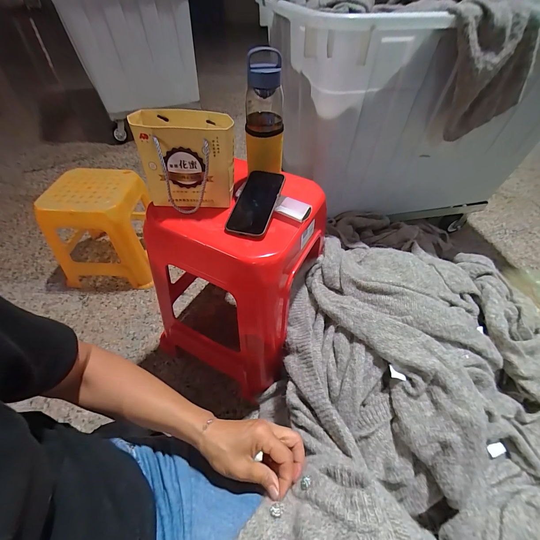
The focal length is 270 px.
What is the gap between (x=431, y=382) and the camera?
0.51m

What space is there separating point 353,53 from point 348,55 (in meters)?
0.01

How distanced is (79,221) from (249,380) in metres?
0.67

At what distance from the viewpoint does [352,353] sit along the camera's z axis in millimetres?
560

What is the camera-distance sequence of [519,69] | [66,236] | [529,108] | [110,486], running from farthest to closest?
[66,236] → [529,108] → [519,69] → [110,486]

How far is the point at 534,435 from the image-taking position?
612mm

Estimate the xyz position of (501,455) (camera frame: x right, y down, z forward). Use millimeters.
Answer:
(518, 415, 596)

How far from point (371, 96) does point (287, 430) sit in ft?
2.40

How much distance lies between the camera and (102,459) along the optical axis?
1.026 ft

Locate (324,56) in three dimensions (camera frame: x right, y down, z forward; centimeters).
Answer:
(11.9, -46.5, 58.0)

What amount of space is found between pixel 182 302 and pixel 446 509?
86.2 cm

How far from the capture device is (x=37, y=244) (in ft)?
3.46

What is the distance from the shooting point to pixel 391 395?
20.92 inches

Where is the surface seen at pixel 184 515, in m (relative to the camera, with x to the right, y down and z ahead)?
(-0.102, 0.292, 0.317)

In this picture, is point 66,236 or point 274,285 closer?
point 274,285

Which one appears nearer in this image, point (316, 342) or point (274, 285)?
point (274, 285)

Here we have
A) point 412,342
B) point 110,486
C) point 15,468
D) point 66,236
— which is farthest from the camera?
point 66,236

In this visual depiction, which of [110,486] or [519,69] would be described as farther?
[519,69]

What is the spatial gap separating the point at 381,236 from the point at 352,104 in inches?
15.99

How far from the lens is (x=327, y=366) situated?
57.2 centimetres

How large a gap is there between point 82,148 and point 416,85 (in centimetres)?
165.3

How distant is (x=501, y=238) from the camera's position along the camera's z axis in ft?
3.90

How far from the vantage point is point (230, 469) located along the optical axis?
12.55 inches
